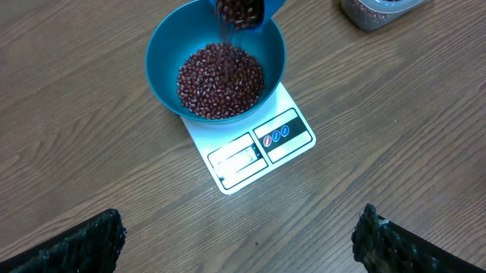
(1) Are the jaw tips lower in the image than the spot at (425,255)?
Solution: No.
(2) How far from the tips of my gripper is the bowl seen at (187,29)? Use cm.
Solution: 30.7 centimetres.
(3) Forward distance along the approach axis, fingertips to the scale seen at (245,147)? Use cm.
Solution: 23.0 centimetres.
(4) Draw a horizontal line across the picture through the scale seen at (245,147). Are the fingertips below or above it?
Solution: Below.
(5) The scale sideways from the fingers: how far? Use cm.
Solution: Right 0.2 centimetres.
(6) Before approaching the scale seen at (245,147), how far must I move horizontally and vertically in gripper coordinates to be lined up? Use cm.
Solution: Right 0.2 centimetres / down 9.1 centimetres.
